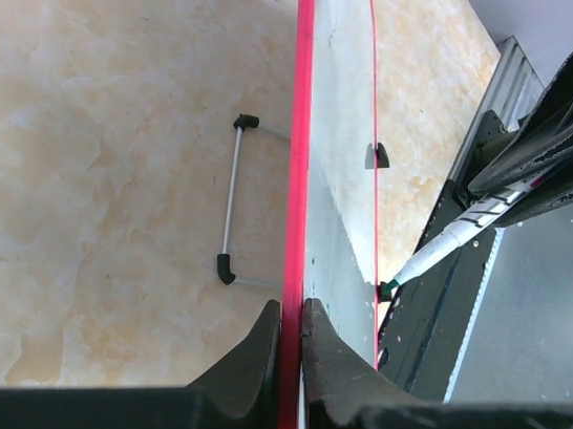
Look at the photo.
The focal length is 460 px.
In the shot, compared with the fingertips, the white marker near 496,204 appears higher.
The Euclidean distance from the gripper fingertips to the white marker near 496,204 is 95 millimetres.
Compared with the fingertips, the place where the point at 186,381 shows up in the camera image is lower.
